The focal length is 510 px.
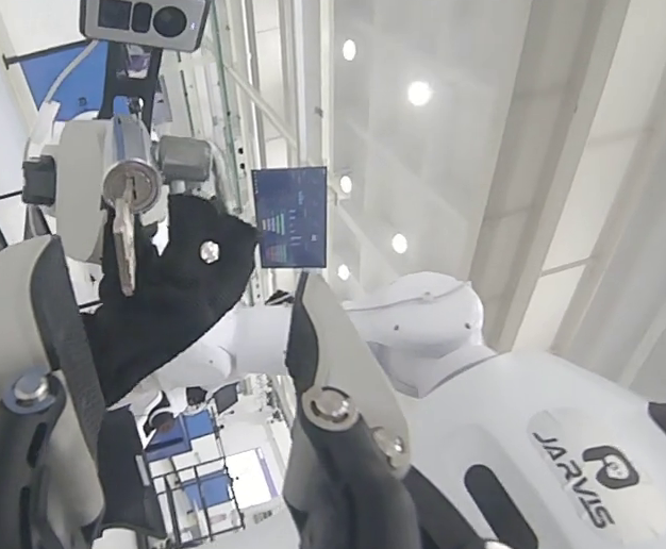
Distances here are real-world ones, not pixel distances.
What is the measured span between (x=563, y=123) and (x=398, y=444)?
18.244 ft

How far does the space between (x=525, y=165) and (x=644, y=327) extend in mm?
1702

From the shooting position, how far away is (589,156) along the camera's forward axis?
4.828 meters

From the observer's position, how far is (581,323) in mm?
5665

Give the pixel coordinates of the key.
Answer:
(126, 243)

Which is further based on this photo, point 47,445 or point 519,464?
point 519,464

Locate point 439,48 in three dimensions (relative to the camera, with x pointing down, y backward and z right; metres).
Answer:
(-2.059, -4.997, 0.954)

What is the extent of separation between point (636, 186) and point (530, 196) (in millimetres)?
874

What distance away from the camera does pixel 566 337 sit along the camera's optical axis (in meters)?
5.907

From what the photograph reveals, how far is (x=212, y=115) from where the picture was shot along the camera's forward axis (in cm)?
599.4

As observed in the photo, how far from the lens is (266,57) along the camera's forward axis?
5812mm

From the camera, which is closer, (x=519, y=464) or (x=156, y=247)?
(x=156, y=247)

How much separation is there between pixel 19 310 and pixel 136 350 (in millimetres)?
74

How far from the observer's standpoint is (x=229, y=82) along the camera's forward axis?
5827 mm

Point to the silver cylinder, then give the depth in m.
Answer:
(132, 185), 0.145 m

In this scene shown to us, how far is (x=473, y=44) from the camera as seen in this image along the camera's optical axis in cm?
482.8

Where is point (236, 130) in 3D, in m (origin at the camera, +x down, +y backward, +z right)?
(-1.735, -6.058, -1.120)

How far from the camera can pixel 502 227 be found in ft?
18.782

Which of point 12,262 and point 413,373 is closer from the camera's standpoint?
point 12,262
